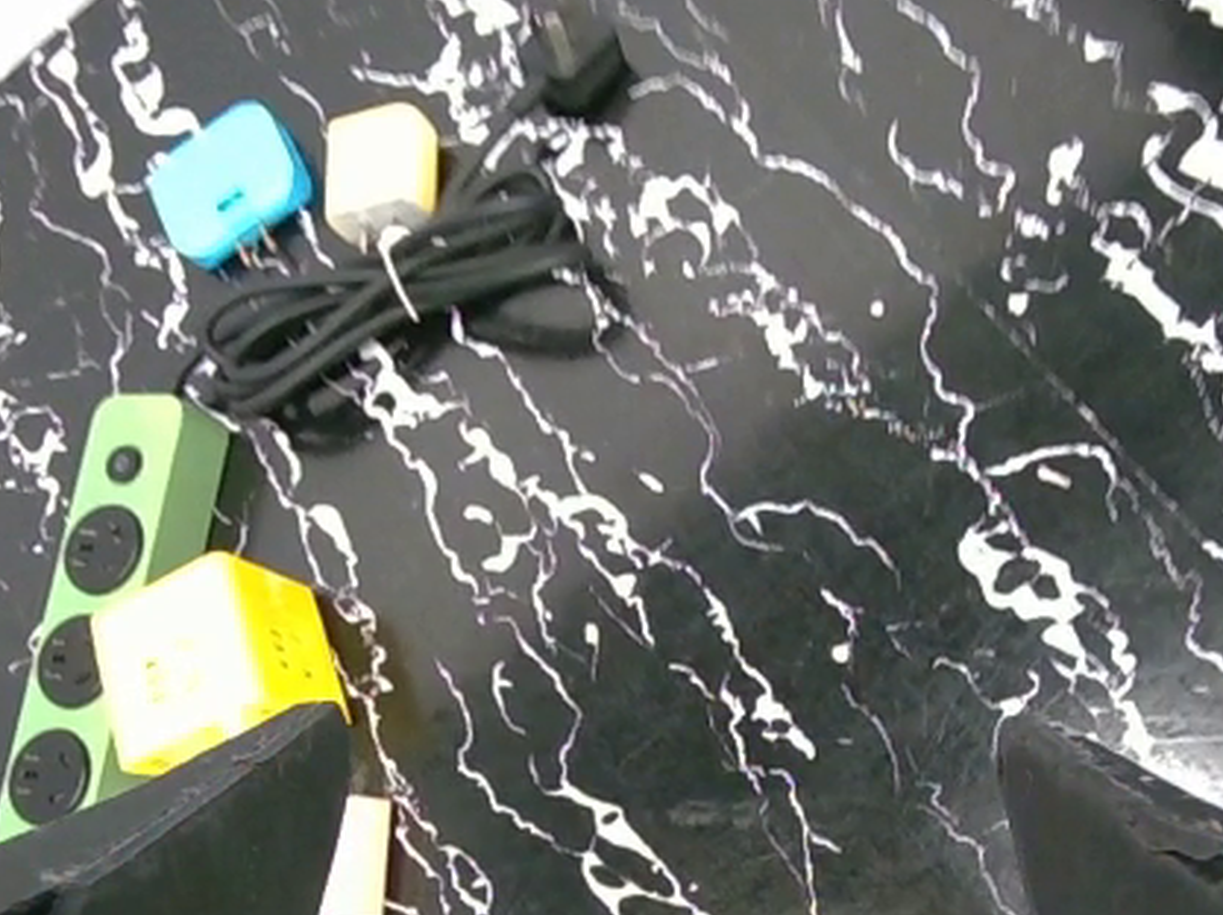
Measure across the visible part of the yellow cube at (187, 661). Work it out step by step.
Real span ≈ 7.7 cm
Opposite edges: (104, 690), (318, 618)
Apparent span = √((318 − 104)² + (690 − 618)²) = 226 px
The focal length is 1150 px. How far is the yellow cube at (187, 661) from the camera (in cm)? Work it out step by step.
Depth = focal length × real span ÷ apparent span = 1150 × 7.7 ÷ 226 = 39.2 cm
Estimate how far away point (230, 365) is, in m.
0.454
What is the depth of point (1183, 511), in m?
0.364
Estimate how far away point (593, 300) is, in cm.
44.4
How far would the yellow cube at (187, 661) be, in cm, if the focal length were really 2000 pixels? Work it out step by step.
Depth = focal length × real span ÷ apparent span = 2000 × 7.7 ÷ 226 = 68.1 cm
